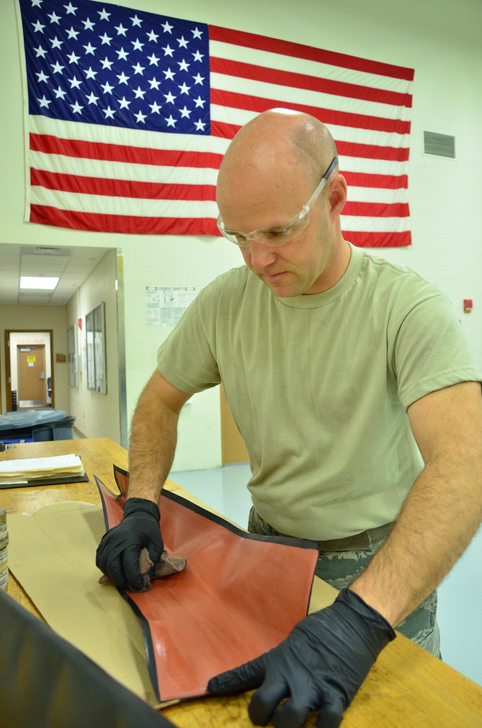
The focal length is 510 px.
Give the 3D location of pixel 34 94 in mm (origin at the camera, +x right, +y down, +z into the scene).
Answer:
(-1735, -2266, 4305)

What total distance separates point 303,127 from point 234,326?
46 cm

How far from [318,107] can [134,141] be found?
2002mm

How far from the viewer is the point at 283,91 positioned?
5.14 metres

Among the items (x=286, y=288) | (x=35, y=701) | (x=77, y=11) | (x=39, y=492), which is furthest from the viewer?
(x=77, y=11)

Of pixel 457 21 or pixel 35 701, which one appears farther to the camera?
pixel 457 21

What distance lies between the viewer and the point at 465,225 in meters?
6.29

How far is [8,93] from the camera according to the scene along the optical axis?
14.0ft

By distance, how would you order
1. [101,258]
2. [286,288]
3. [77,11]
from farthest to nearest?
[101,258] → [77,11] → [286,288]

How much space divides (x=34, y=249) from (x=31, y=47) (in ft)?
5.65

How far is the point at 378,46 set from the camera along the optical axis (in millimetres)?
5664

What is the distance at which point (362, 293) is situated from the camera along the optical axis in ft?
3.45

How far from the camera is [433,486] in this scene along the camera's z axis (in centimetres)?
76

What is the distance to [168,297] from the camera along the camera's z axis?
4922 mm

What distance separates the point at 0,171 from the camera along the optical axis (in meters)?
4.29

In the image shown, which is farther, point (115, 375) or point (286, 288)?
point (115, 375)

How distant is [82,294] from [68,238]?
12.3 feet

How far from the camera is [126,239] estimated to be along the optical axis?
4.73 meters

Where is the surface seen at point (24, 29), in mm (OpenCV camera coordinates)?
(-1796, -2782, 4258)

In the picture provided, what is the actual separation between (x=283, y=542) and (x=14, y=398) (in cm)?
1244

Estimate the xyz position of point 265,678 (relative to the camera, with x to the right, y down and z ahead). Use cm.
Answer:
(3, 36, 59)

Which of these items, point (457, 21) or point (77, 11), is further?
point (457, 21)

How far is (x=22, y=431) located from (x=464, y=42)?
261 inches
